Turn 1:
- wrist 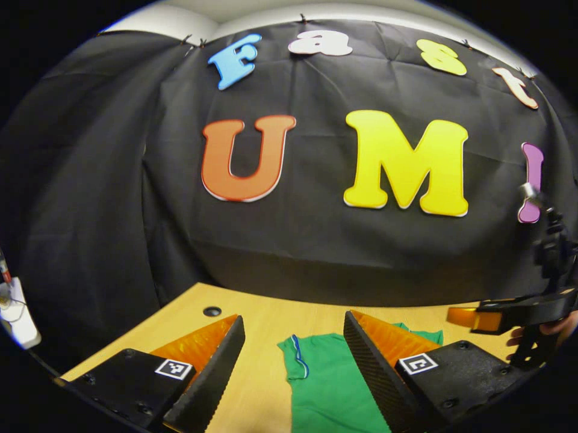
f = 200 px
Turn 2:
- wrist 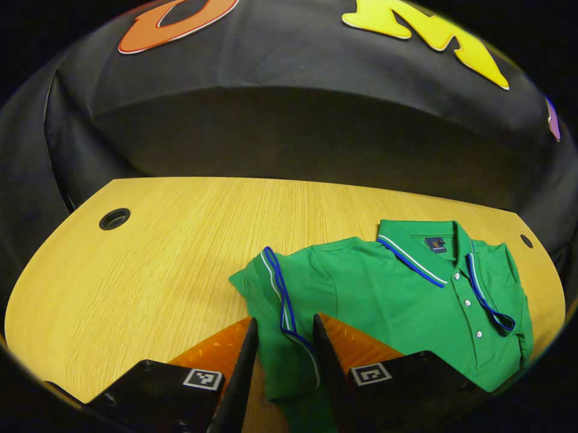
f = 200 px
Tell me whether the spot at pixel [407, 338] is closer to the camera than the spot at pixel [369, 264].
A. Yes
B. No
A
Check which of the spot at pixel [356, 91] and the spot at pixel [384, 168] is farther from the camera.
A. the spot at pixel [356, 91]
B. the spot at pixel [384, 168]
B
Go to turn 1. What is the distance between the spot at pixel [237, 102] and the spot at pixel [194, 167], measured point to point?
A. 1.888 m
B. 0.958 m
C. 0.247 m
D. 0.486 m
C
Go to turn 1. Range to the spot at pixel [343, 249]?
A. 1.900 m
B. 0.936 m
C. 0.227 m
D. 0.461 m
D
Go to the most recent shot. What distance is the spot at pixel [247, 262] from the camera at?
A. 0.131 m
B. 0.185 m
B
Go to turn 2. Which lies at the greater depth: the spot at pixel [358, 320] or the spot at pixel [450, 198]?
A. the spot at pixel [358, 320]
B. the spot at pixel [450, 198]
B
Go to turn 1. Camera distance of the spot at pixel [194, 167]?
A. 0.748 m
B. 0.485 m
B
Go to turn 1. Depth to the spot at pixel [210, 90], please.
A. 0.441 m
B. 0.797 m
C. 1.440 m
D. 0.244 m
A
